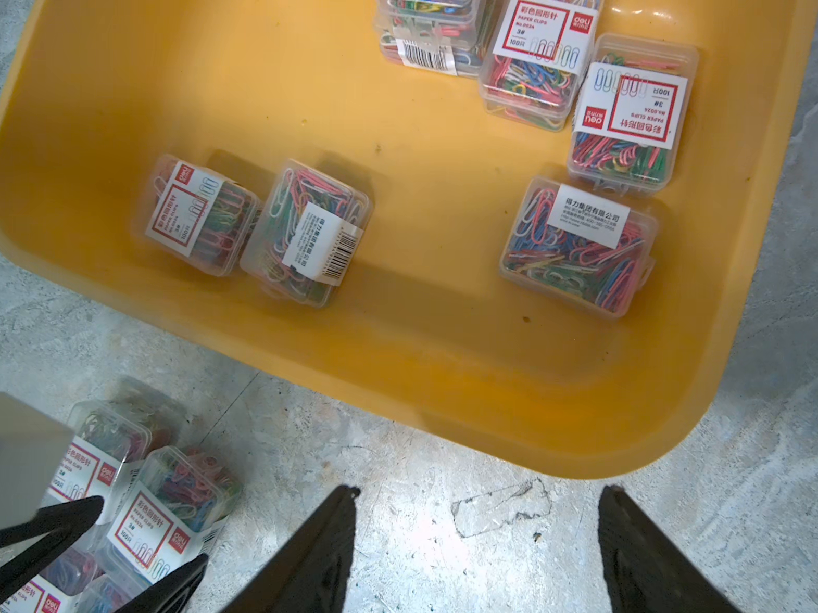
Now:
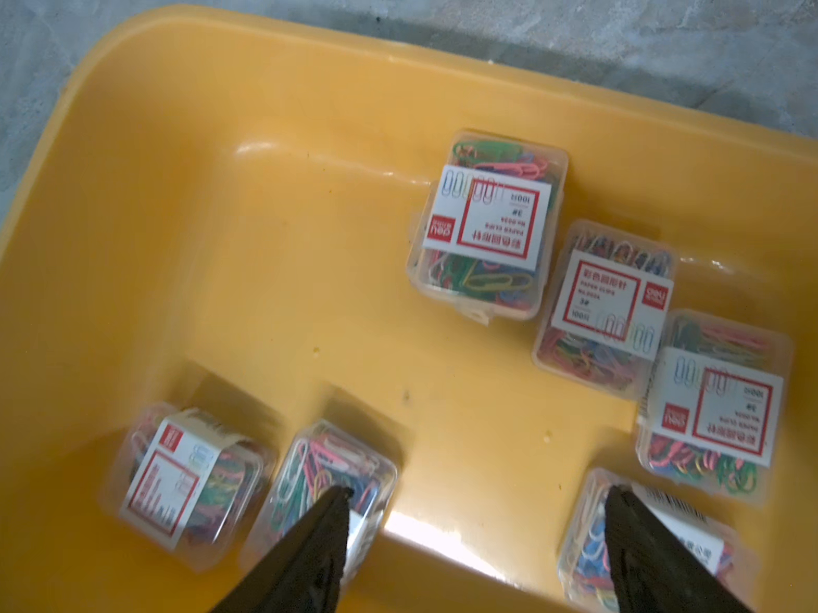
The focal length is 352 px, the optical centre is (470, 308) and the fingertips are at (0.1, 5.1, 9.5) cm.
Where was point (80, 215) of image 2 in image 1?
out of view
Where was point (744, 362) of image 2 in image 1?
[655, 70]
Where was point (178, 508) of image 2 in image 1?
[191, 225]
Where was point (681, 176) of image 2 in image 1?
out of view
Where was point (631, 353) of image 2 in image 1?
[558, 69]
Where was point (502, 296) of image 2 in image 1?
[445, 11]
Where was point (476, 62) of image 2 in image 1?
out of view
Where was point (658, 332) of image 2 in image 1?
[582, 51]
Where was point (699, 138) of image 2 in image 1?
out of view
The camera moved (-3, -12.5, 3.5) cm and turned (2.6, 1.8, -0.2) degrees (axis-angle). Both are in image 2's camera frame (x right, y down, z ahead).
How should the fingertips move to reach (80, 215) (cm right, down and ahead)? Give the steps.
Match in image 1: out of view, so can't triangulate
Estimated depth: about 17.0 cm
Right of the camera: about -18.9 cm
Down from the camera: about -4.2 cm
Offset = (right, down, depth) - fingertips = (-18.9, -4.2, 17.0) - (0.1, 5.1, 9.5) = (-19.0, -9.3, 7.5) cm
Is that point where the fingertips would close? no
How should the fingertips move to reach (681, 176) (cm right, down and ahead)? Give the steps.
Match in image 1: out of view, so can't triangulate
Estimated depth: about 13.9 cm
Right of the camera: about 8.3 cm
Down from the camera: about -4.9 cm
Offset = (right, down, depth) - fingertips = (8.3, -4.9, 13.9) - (0.1, 5.1, 9.5) = (8.2, -10.0, 4.4) cm
Is that point where the fingertips would close? no
